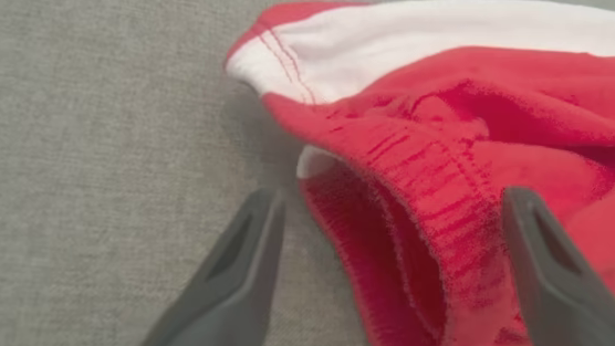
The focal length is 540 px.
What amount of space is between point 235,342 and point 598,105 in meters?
0.136

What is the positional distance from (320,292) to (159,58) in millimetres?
90

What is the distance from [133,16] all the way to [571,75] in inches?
5.64

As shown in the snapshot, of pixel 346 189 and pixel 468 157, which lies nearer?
pixel 468 157

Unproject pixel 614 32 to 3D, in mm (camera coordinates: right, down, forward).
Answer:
(132, -61, 215)

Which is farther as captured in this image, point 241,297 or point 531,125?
point 531,125

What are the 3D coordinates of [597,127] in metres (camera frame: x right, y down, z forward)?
(0.082, -0.013, 0.142)

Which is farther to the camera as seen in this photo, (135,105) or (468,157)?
(135,105)

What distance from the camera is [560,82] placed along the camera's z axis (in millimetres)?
154

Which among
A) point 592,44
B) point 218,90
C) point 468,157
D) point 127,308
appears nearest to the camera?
point 468,157

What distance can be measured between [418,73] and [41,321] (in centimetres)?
10.8

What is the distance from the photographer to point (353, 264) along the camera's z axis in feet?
0.485

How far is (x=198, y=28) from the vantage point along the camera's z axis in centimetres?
19.2

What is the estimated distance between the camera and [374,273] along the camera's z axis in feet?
0.479

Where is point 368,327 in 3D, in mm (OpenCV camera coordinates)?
(16, 41, 143)

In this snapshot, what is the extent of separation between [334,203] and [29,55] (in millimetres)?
97

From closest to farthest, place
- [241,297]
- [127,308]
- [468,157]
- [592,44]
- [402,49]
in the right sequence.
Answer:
[241,297] → [468,157] → [127,308] → [402,49] → [592,44]

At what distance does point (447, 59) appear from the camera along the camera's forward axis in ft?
0.493

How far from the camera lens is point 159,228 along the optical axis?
5.88 inches

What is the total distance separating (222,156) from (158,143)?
0.058ft

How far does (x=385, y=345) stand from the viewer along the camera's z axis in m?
0.138

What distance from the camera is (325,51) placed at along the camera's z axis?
0.151 m

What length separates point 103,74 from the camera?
17.1cm
